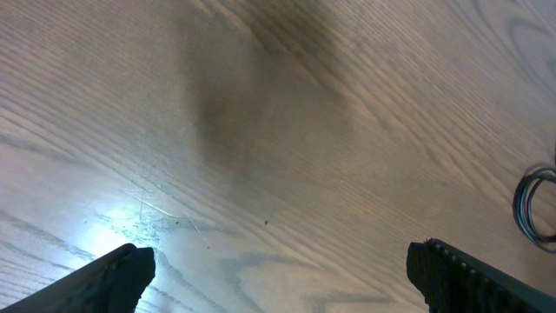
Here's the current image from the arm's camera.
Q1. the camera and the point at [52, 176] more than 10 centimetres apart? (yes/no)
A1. Yes.

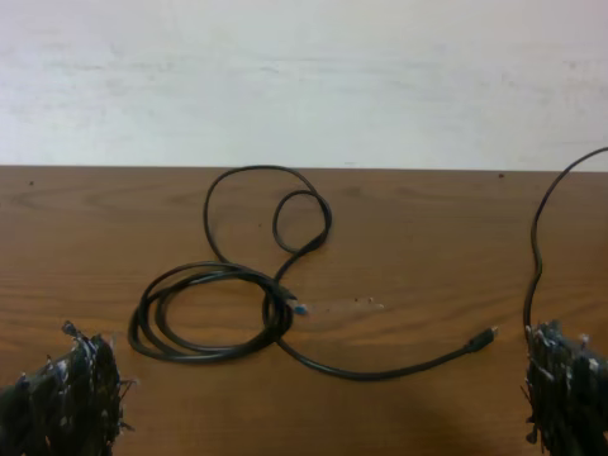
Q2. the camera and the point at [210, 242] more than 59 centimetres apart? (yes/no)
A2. No.

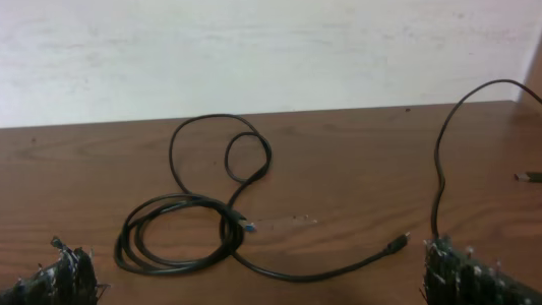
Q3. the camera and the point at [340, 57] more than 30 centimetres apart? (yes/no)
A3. Yes.

